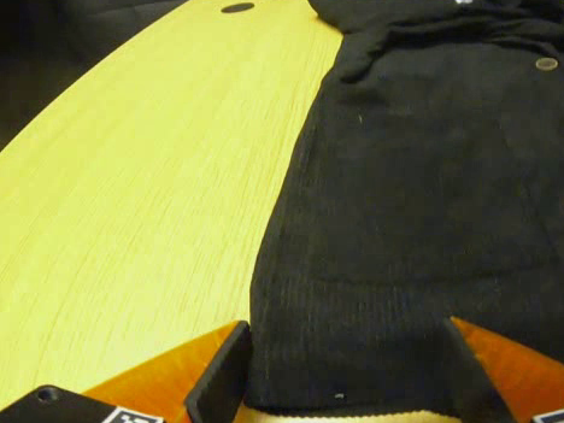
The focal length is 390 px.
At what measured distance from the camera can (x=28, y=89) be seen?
0.659 m

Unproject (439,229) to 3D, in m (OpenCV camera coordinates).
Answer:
(0.072, 0.011, 0.165)

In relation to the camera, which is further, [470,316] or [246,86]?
[246,86]

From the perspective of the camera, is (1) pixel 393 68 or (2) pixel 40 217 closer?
(2) pixel 40 217

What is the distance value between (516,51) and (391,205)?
231 millimetres

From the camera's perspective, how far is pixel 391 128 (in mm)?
218

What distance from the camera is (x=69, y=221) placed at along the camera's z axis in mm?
215

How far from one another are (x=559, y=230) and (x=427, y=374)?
0.326 feet

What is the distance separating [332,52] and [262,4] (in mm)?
265

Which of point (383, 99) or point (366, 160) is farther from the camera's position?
point (383, 99)

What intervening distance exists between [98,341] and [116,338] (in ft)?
0.035

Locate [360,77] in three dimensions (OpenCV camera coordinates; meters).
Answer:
(0.057, -0.113, 0.264)

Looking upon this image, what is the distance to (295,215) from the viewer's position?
0.610ft

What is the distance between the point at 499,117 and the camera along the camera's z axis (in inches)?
8.28

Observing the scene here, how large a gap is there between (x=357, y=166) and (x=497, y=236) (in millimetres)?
85

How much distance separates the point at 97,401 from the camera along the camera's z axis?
0.265ft

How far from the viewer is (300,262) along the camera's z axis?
0.545 feet

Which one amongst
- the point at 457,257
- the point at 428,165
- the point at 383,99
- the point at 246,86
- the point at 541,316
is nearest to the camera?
the point at 541,316

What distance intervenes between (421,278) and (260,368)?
0.077 metres

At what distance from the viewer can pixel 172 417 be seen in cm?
8.4

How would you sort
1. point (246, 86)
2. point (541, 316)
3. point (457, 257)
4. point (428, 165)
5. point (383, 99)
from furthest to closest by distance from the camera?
point (246, 86) → point (383, 99) → point (428, 165) → point (457, 257) → point (541, 316)

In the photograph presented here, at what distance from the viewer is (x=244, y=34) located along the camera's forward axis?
401 millimetres

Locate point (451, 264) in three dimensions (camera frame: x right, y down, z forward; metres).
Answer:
(0.071, 0.027, 0.151)
